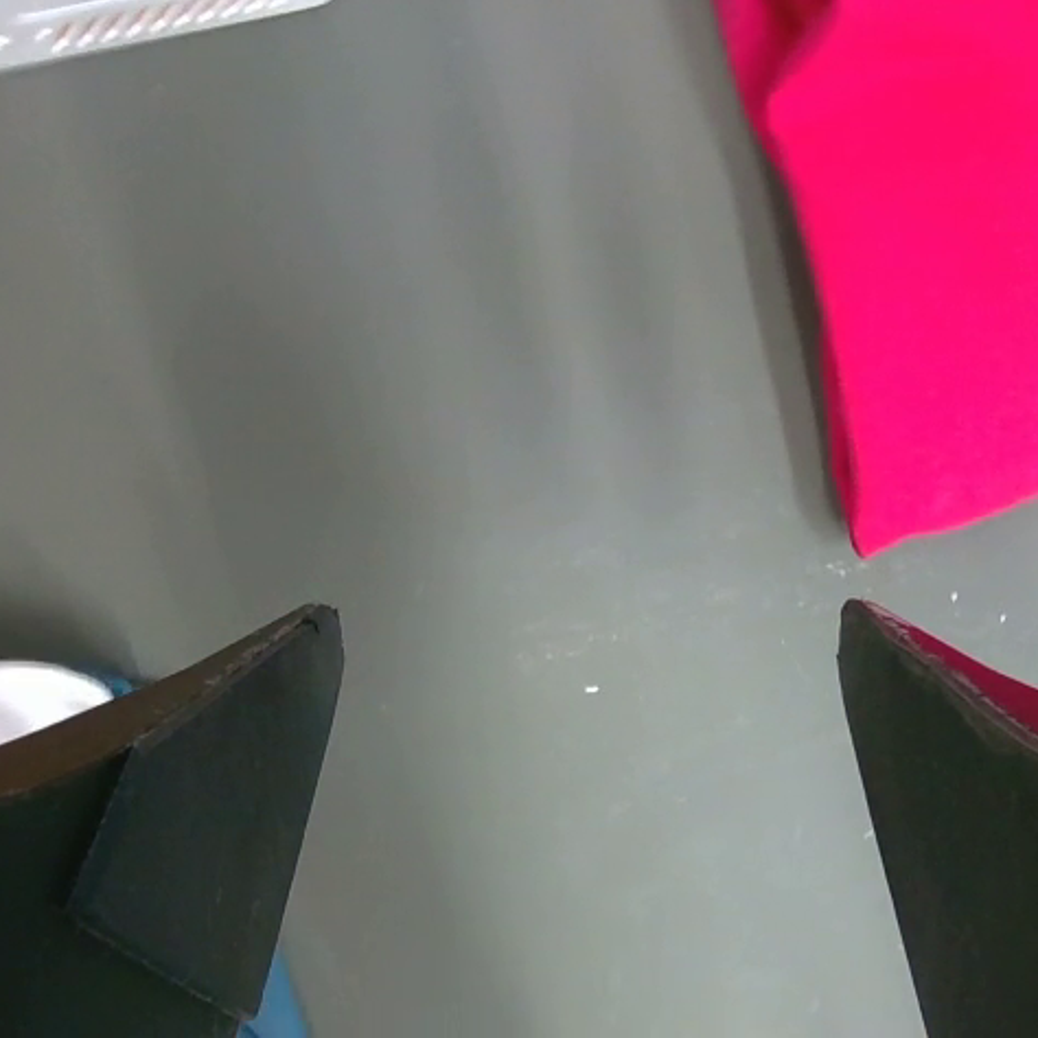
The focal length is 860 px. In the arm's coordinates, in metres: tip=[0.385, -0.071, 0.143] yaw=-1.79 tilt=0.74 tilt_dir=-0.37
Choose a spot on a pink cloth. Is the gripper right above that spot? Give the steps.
Pink cloth: pixel (1023, 167)
Spot straight below the gripper: (537, 520)
Offset right in the image ~ 0.135 m
Offset up in the image ~ 0.102 m
Image right, in the arm's axes = (cos(yaw), sin(yaw)) = (cos(-1.79), sin(-1.79)) = (-0.217, -0.976)
Image up, in the arm's axes = (-sin(yaw), cos(yaw)) = (0.976, -0.217)
Move = offset right * image right + offset up * image up = 0.135 * (-0.217, -0.976) + 0.102 * (0.976, -0.217) = (0.070, -0.154) m
New position = tip + move = (0.385, -0.071) + (0.070, -0.154) = (0.455, -0.225) m
Length of the move = sqrt(0.070**2 + (-0.154)**2) = 0.169 m
Lined up (within 0.02 m)? 0.169 >= 0.02, so no
